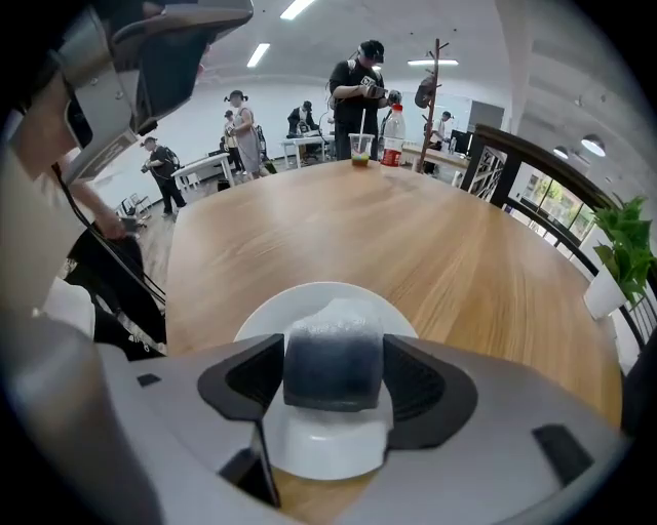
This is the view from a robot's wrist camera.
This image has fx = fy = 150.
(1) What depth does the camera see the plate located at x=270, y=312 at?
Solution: 14.0 centimeters.
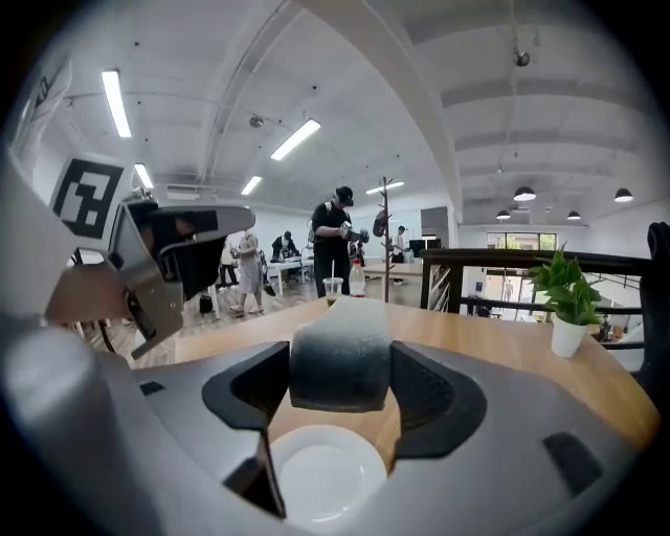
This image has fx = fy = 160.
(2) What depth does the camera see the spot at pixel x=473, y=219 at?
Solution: 551.4 centimeters.
